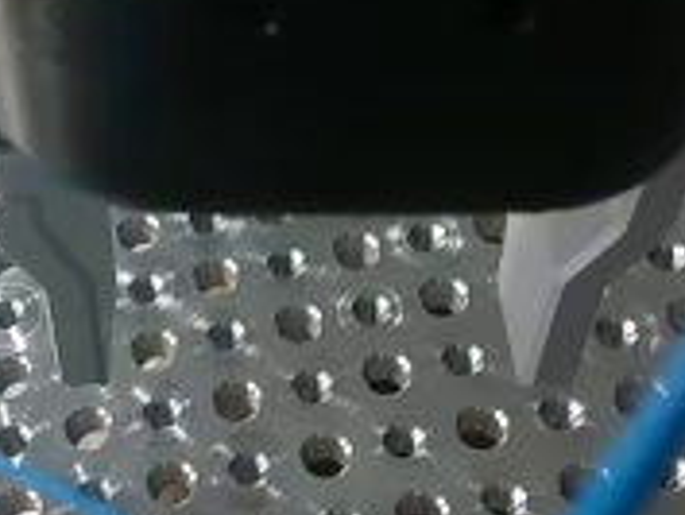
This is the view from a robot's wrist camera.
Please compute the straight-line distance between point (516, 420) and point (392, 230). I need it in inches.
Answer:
That's roughly 1.9 in.
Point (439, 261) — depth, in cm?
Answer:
Approximately 23.3 cm.
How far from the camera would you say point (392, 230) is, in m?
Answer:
Somewhere near 0.237 m.
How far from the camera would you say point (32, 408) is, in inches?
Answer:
8.5 in from the camera.
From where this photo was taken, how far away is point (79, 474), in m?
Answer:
0.210 m, roughly.
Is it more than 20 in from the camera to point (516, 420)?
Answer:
No.
